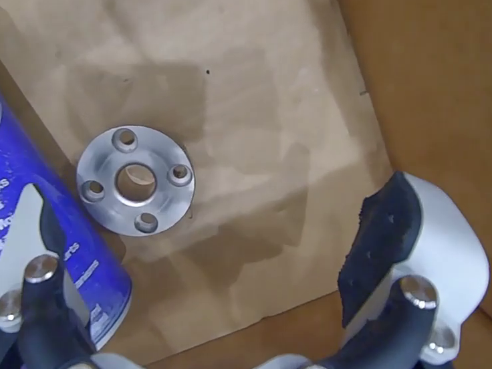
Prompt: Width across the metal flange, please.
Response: 5.5 centimetres

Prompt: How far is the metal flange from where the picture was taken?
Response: 15.5 centimetres

